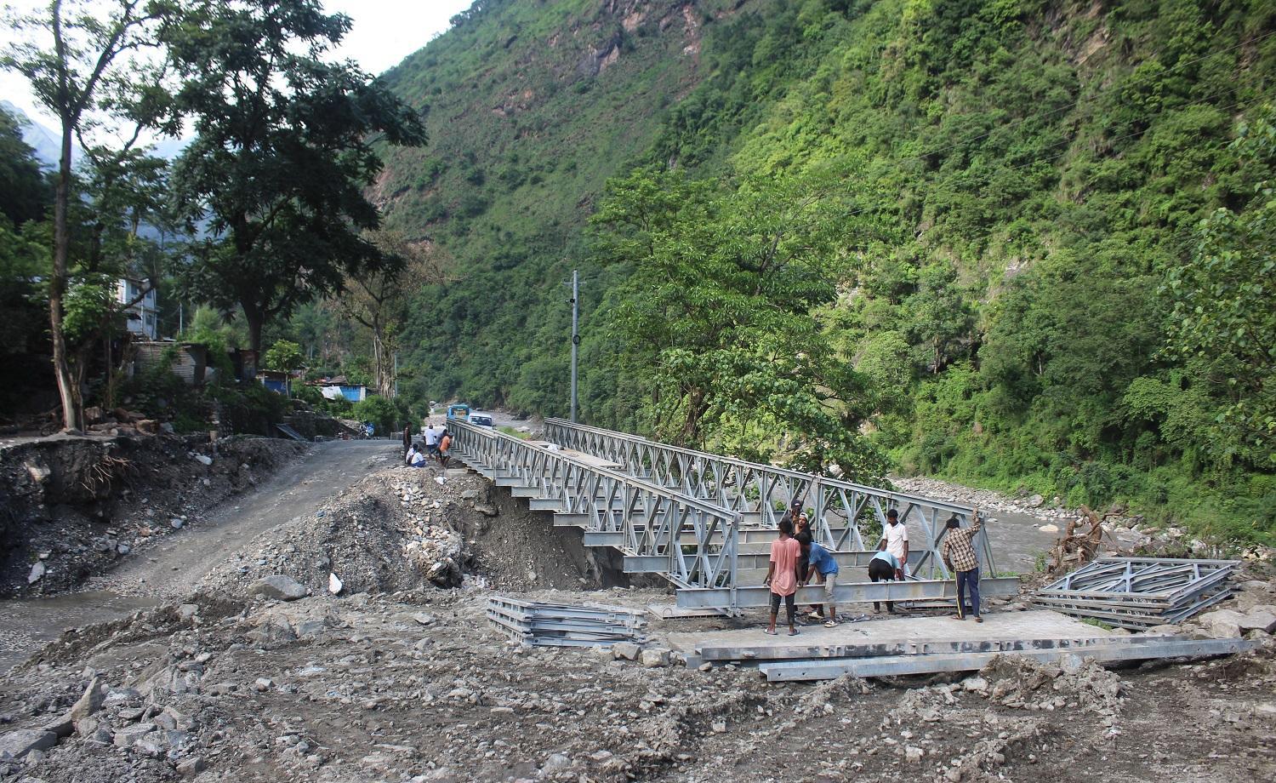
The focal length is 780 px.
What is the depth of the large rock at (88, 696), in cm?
645.7
